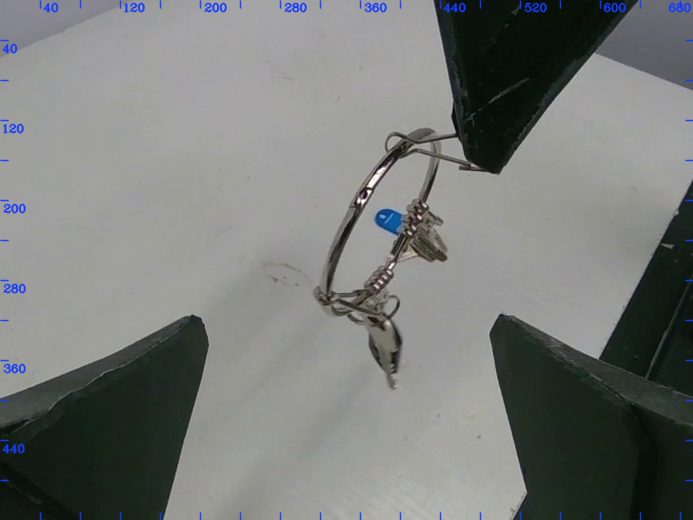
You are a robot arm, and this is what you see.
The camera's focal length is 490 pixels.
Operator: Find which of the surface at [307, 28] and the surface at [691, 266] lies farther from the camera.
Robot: The surface at [307, 28]
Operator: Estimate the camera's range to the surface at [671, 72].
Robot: About 60.4cm
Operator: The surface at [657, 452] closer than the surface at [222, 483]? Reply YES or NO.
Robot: YES
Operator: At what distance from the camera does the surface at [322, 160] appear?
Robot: About 47.0cm
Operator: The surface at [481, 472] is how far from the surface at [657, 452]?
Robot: About 25.8cm
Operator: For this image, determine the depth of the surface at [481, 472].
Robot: About 29.9cm
